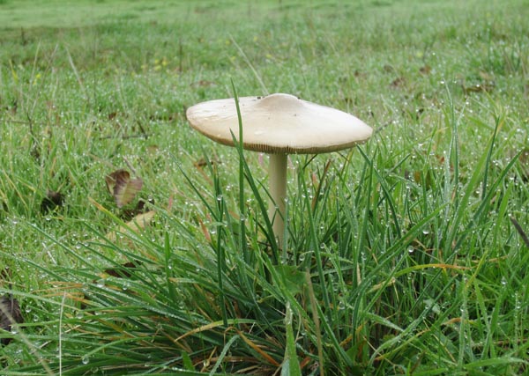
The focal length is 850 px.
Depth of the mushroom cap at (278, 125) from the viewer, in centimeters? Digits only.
46.7
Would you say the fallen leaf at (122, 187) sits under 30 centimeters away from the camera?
no
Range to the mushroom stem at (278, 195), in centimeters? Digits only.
51.5
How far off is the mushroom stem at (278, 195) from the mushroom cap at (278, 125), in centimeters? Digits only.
6.2
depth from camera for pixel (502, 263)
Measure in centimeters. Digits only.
48.7
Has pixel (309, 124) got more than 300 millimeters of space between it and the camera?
yes
